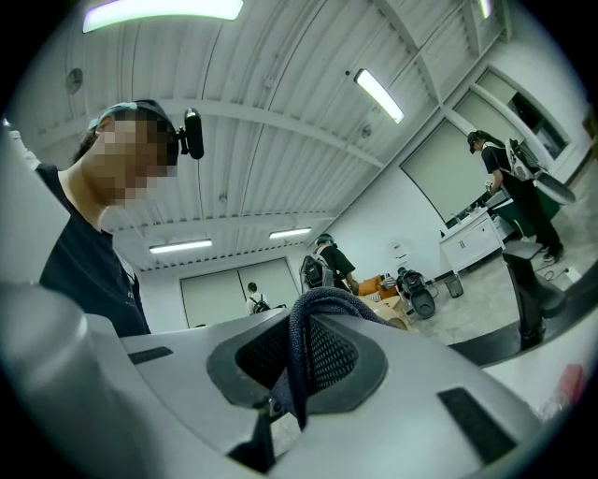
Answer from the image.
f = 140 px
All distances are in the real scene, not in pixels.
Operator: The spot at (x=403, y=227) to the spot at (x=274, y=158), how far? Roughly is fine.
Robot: roughly 3.1 metres
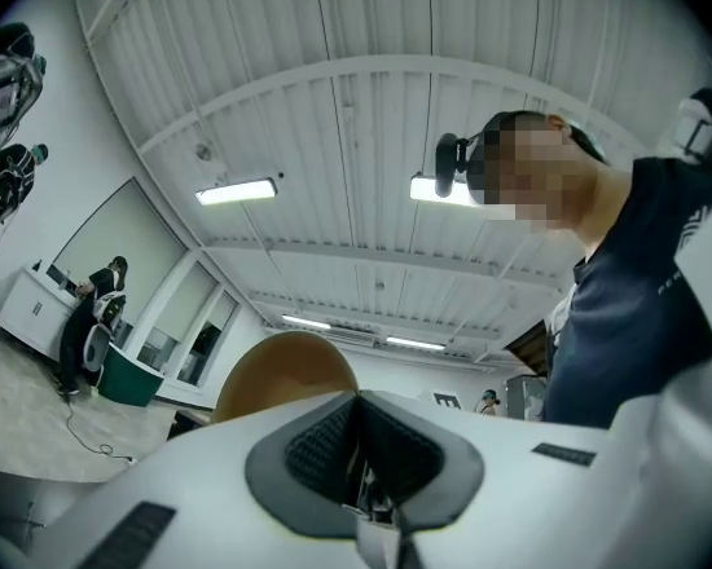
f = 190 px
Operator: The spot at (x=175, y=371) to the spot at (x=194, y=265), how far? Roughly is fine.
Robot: roughly 2.1 metres
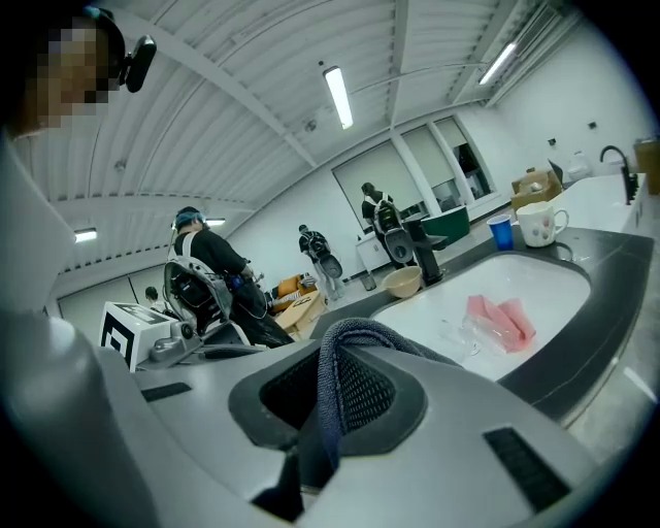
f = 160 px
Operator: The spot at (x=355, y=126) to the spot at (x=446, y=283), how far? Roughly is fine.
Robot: roughly 3.6 metres
